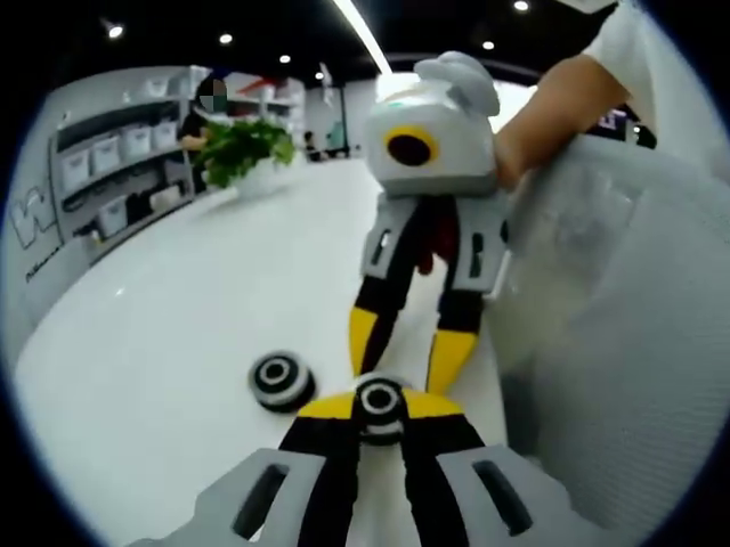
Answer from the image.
distance from camera to the surface at column 392, row 154 (meters): 0.12
the surface at column 524, row 258 distance to camera (meters): 0.21
sensor-to-surface at column 477, row 226 distance (meters): 0.13
nearer item, the surface at column 424, row 304 vs the surface at column 476, row 292: surface at column 476, row 292
camera depth of the surface at column 349, row 303 (meters): 0.23
